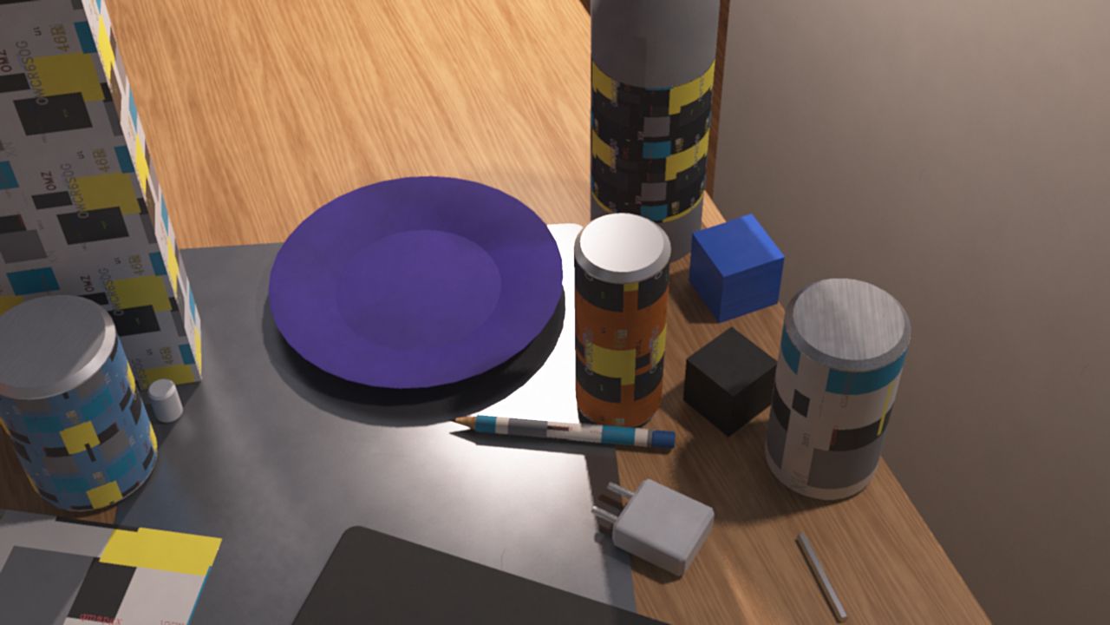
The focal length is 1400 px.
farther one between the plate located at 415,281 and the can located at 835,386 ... the plate
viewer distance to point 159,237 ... 0.79 meters
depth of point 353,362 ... 0.86 meters
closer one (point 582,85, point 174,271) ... point 174,271
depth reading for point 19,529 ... 0.80 meters
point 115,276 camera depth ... 0.80 meters
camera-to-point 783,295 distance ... 1.55 meters
